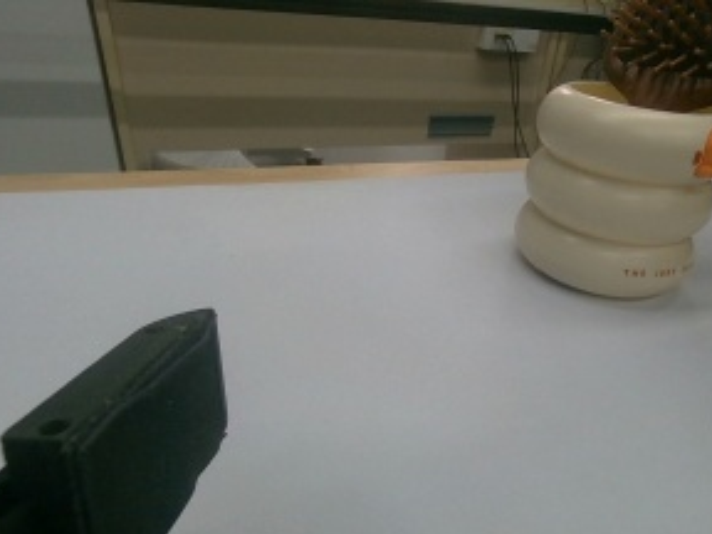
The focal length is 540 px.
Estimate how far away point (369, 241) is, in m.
0.33
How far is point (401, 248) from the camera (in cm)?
32.5
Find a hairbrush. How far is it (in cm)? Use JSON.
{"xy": [688, 48], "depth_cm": 26.7}
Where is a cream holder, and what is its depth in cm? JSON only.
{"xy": [626, 166], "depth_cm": 25.5}
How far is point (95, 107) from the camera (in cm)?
118.4
